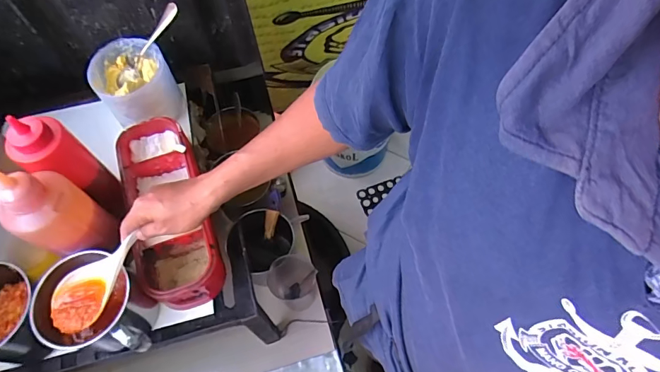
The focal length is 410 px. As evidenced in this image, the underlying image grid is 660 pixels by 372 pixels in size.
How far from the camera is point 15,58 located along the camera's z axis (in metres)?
0.750

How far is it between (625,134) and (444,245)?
13.3 centimetres

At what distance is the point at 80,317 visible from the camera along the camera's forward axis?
51.3 centimetres

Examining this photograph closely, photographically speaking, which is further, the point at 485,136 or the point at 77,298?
the point at 77,298

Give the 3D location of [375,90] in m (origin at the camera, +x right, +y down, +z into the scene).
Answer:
(0.035, -0.074, 0.320)

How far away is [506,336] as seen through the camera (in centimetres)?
26.0

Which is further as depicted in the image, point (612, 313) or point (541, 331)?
point (541, 331)

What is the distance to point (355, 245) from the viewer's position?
5.180 feet

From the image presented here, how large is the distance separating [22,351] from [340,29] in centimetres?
126.1

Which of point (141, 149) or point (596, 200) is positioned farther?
point (141, 149)

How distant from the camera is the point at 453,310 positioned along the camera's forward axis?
0.291 meters

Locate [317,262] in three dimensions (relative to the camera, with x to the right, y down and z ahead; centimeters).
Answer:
(-4.4, 27.3, 146.5)

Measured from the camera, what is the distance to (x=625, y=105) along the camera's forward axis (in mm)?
152

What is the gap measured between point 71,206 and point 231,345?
1.490ft

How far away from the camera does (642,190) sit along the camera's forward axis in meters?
0.157

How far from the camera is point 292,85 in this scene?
165.8 centimetres

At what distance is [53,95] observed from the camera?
0.798 meters

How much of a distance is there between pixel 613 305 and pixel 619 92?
110 mm

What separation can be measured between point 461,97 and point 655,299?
0.126 m

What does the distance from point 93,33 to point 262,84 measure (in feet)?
1.129

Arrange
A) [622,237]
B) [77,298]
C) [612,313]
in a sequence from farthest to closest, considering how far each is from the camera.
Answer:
[77,298] > [612,313] > [622,237]

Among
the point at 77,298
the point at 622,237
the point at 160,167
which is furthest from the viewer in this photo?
the point at 160,167

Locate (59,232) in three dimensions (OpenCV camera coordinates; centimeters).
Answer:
(-33.3, 5.7, 50.6)
